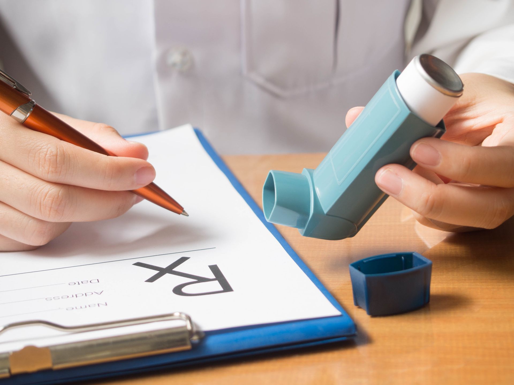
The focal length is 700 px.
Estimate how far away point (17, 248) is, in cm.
33.1
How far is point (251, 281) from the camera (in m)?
0.287
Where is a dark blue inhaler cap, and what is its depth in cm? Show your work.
Position in the image: (392, 283)
Edges: (352, 287), (430, 278)
Span in pixels = sqrt((430 - 352)^2 + (287 - 278)^2) = 79 px
Actual span: about 3.0 cm
Depth = focal length * actual span / span in pixels = 700 * 3.0 / 79 = 26.6 cm
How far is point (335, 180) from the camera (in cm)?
28.7
